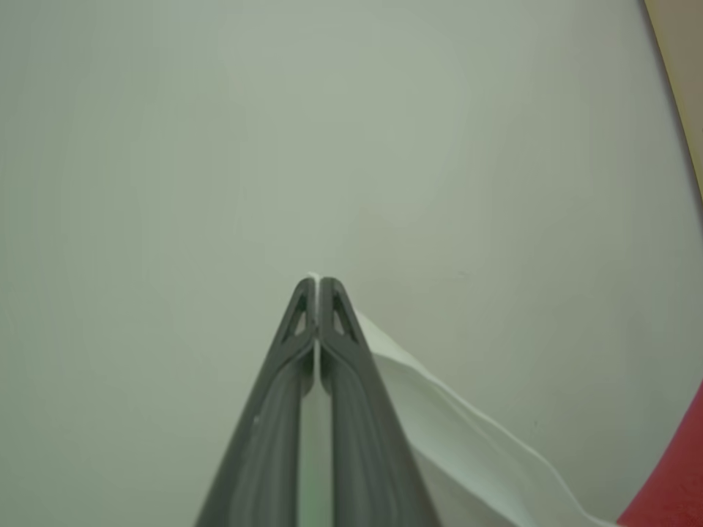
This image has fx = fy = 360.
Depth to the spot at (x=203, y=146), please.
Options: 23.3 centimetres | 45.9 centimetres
45.9 centimetres
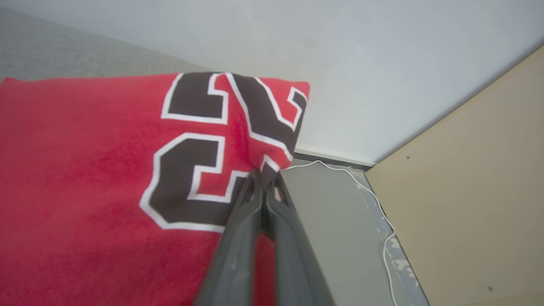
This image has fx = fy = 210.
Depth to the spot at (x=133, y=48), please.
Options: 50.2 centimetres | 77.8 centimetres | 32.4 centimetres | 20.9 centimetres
20.9 centimetres
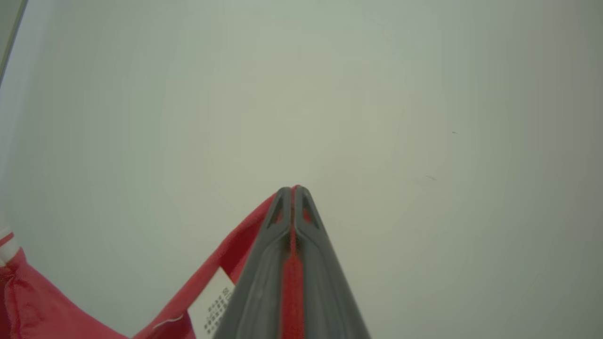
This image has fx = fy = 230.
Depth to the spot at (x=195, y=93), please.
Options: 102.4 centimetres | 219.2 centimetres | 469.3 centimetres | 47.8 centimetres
47.8 centimetres
